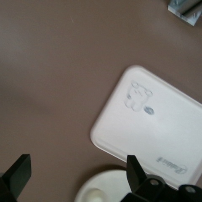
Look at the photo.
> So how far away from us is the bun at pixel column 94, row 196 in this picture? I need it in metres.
about 0.383 m
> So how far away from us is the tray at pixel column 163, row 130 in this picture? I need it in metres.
about 0.425 m
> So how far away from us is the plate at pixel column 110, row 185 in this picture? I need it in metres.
about 0.408 m
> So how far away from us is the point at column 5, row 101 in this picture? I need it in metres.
about 0.363 m
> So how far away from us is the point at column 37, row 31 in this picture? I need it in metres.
about 0.366 m
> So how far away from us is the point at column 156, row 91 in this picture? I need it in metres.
about 0.416 m
